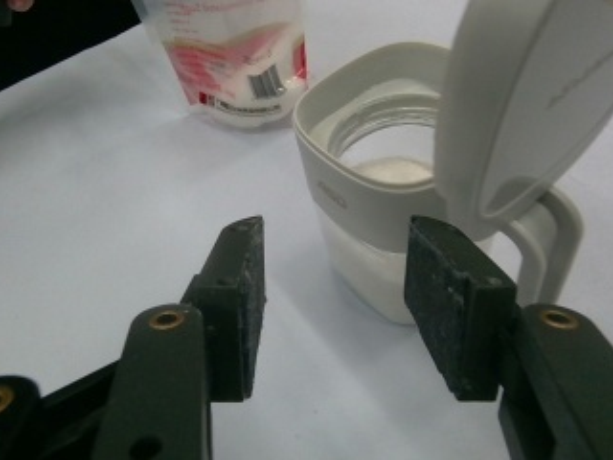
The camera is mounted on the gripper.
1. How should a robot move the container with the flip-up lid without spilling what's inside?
Close the lid first, then grip it firmly by the body or handle and keep it upright while moving it.
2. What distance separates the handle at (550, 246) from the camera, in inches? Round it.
About 5 in.
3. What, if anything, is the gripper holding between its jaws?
The gripper isn't holding anything; its jaws are open and empty.
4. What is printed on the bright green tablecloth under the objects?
The surface under the objects is not bright green but a plain whitish-grey, with no printed pattern visible.
